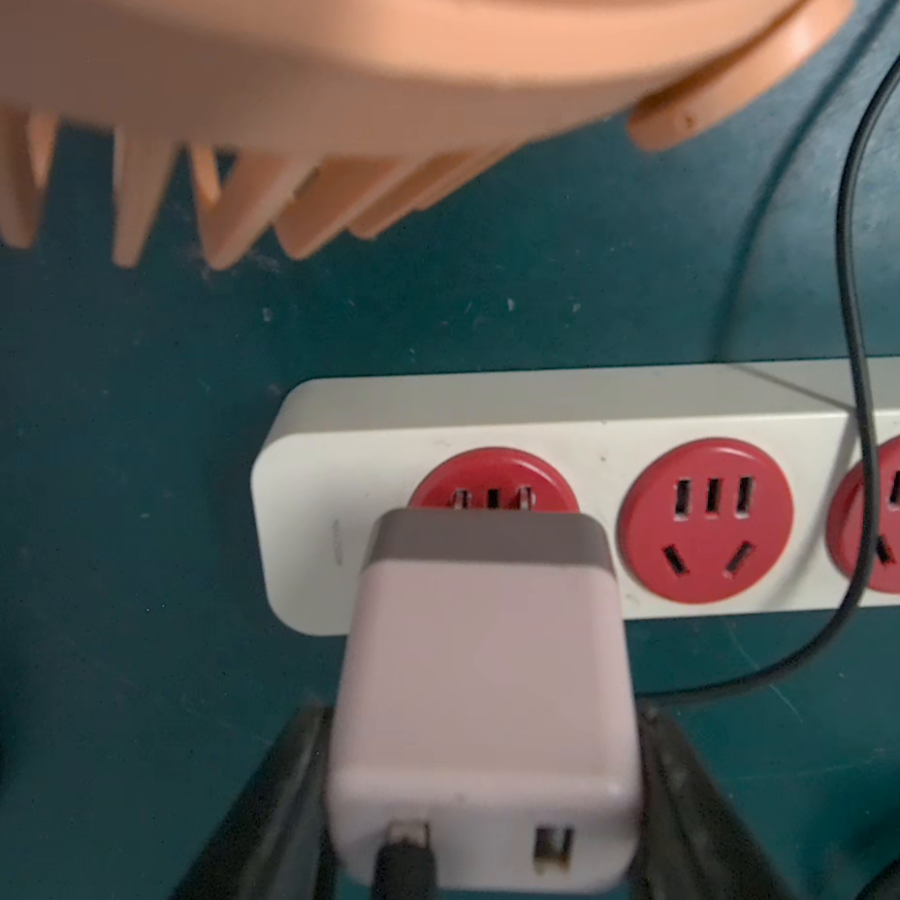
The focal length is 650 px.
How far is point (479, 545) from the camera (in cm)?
10.1
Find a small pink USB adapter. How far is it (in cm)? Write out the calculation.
Position in the image: (487, 722)
Edges: (338, 695), (633, 704)
Apparent span = √((633 − 338)² + (704 − 695)²) = 295 px
Real span ≈ 3.8 cm
Distance from the camera = focal length × real span ÷ apparent span = 650 × 3.8 ÷ 295 = 8.4 cm
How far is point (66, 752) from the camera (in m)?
0.18
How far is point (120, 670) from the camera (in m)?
0.18
